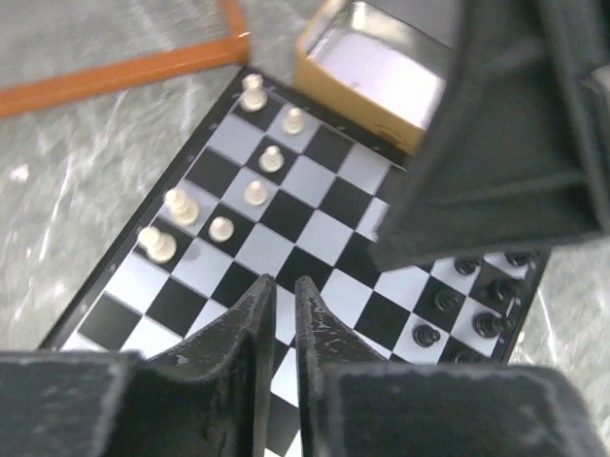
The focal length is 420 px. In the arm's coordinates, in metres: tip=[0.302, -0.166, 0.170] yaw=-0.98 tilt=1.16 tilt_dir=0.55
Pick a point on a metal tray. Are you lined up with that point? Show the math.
Metal tray: at (371, 48)
Spot straight below the gripper: (270, 316)
Gap right in the image ~ 0.080 m
Gap up in the image ~ 0.231 m
Image right, in the arm's axes = (cos(yaw), sin(yaw)) = (cos(-0.98), sin(-0.98)) = (0.557, -0.830)
Image up, in the arm's axes = (-sin(yaw), cos(yaw)) = (0.830, 0.557)
Move = gap right * image right + gap up * image up = 0.080 * (0.557, -0.830) + 0.231 * (0.830, 0.557) = (0.236, 0.062) m
Goal = tip + move = (0.302, -0.166) + (0.236, 0.062) = (0.538, -0.104) m
Distance to move = sqrt(0.236**2 + 0.062**2) = 0.244 m
Lined up (within 0.02 m)? 0.244 >= 0.02, so no
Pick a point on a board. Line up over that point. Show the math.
Board: at (145, 303)
Spot straight below the gripper: (270, 316)
Gap right in the image ~ -0.085 m
Gap up in the image ~ 0.006 m
Image right, in the arm's axes = (cos(yaw), sin(yaw)) = (cos(-0.98), sin(-0.98)) = (0.557, -0.830)
Image up, in the arm's axes = (-sin(yaw), cos(yaw)) = (0.830, 0.557)
Move = gap right * image right + gap up * image up = -0.085 * (0.557, -0.830) + 0.006 * (0.830, 0.557) = (-0.042, 0.074) m
Goal = tip + move = (0.302, -0.166) + (-0.042, 0.074) = (0.260, -0.092) m
Distance to move = sqrt((-0.042)**2 + 0.074**2) = 0.085 m
Lined up before the move (within 0.02 m)? 0.085 >= 0.02, so no
